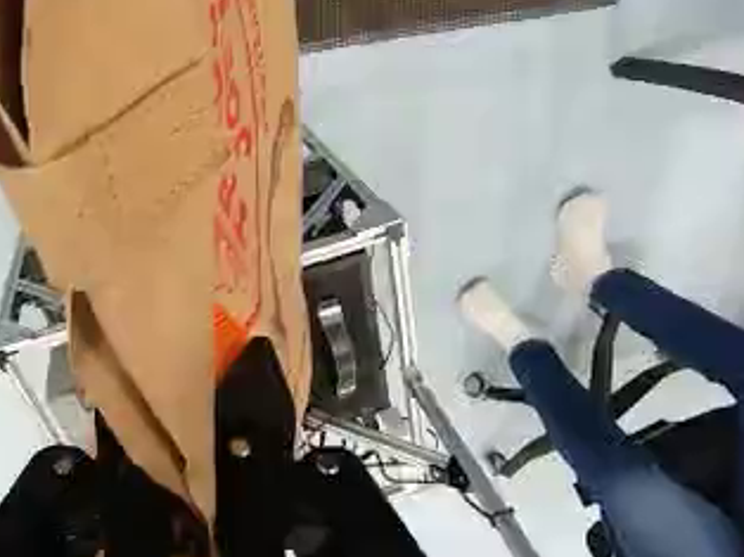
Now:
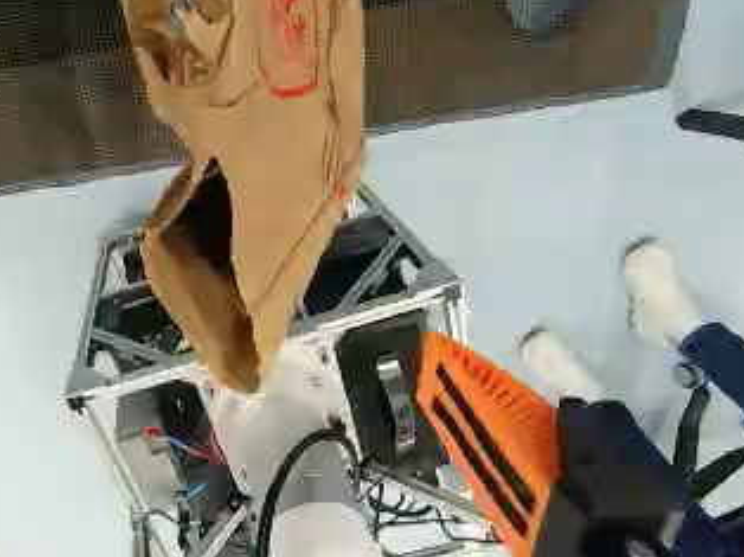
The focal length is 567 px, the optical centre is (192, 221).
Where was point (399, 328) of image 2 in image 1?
[341, 270]
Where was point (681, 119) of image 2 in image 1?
[615, 67]
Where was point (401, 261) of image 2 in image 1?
[343, 203]
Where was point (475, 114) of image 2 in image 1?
[419, 30]
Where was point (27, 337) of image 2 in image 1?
out of view
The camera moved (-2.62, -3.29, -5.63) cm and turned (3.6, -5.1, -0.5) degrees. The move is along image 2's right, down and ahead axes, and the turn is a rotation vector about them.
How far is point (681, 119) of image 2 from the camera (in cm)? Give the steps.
Match in image 1: (615, 67)
Lens distortion: too large to triangulate
Depth ≈ 124.2 cm
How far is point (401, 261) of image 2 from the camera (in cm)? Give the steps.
Match in image 1: (343, 203)
Lens distortion: small
Corrected for the turn = (343, 203) rotated by (-3.6, 5.1, 0.5) degrees = (399, 240)
Shift in y = 240 - 261 = -21 px
Pixels from centre = 240 - 221 = 19 px
Depth = (focal length · move down - pixels from centre · move ahead) / shift = (567 · (-3.29) - 19 · (-5.63)) / (-21) = (-1865.43 - (-106.97)) / (-21) = -1758.46 / (-21) = 83.7 cm
